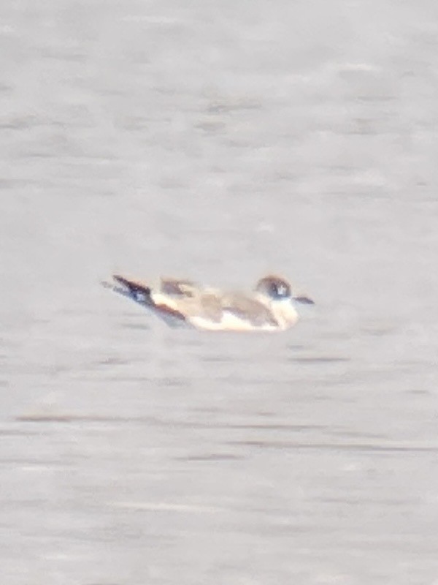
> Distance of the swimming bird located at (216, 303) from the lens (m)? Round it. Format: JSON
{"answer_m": 2.16}
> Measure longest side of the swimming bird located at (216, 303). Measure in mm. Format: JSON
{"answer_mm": 320}
